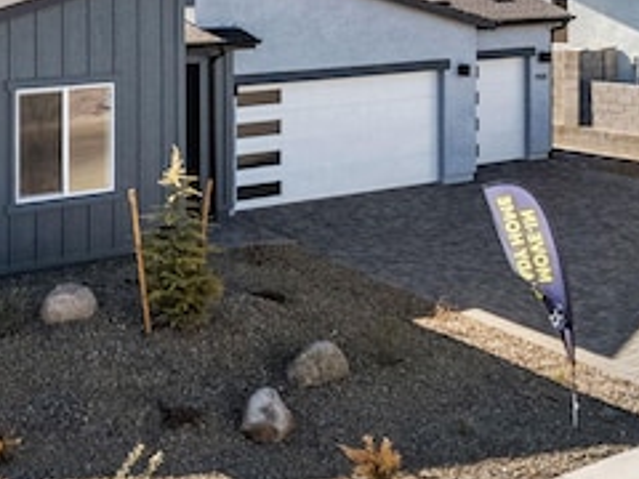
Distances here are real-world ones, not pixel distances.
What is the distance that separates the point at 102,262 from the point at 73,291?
8.06 ft

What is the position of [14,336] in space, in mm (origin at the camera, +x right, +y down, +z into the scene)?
(-3158, 1017, 12987)

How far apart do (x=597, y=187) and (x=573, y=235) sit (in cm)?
343

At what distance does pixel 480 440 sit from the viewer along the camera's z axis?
12122 mm

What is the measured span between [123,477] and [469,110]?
14.3 m

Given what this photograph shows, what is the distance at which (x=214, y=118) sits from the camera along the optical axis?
18.9 meters

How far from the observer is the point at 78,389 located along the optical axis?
12.0 meters

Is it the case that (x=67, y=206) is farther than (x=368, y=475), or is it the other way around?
(x=67, y=206)

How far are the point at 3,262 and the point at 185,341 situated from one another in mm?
3191

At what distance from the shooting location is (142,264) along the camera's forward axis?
1358cm

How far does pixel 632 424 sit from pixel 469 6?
1280 cm

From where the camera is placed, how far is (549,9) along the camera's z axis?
2555cm

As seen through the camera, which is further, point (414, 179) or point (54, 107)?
point (414, 179)

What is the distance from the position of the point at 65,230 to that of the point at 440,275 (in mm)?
5027

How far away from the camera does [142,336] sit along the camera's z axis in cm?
1325

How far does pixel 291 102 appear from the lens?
20376mm

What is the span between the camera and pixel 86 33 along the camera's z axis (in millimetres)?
15433

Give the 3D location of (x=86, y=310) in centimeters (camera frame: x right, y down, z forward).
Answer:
(-250, 76, 1350)

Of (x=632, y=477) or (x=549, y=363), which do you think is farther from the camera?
(x=549, y=363)

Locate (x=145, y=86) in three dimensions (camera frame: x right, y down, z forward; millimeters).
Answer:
(-2249, -1977, 16202)

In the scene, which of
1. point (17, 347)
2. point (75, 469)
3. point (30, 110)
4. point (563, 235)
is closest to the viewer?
point (75, 469)

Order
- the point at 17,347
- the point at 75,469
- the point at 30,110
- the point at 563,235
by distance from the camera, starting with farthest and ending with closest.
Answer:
the point at 563,235 → the point at 30,110 → the point at 17,347 → the point at 75,469

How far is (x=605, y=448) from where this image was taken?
12.2 metres
